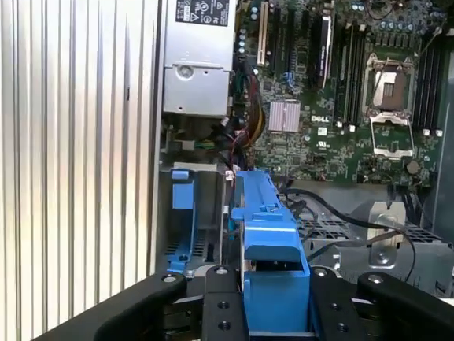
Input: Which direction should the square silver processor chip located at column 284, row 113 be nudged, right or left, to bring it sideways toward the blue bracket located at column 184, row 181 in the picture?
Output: left
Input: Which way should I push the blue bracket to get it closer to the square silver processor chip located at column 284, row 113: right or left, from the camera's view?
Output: right
